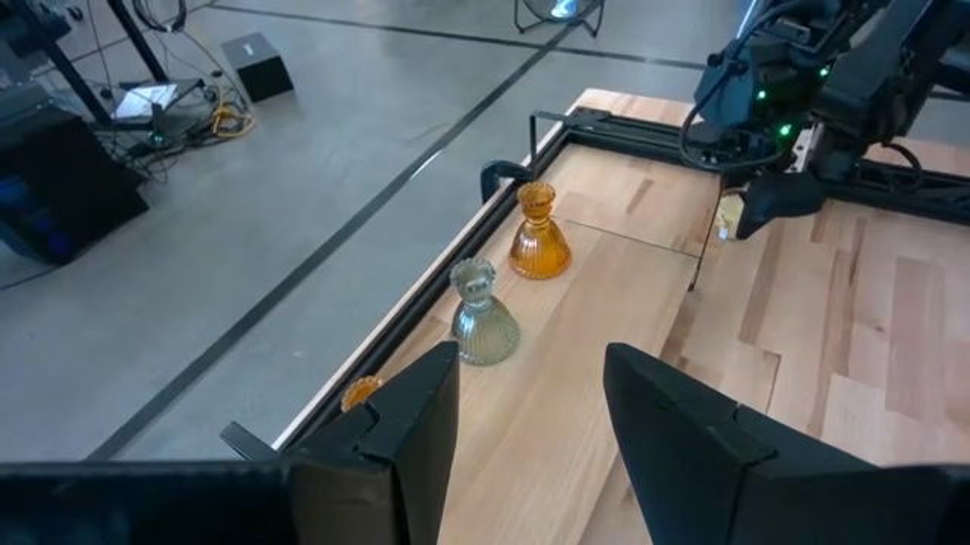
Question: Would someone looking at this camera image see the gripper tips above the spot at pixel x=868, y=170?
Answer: no

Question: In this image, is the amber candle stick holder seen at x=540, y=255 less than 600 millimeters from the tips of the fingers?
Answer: yes

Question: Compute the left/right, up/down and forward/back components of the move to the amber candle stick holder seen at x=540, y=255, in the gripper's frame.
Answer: right 43 millimeters, down 102 millimeters, forward 408 millimeters

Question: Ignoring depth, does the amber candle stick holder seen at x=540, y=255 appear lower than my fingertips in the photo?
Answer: no

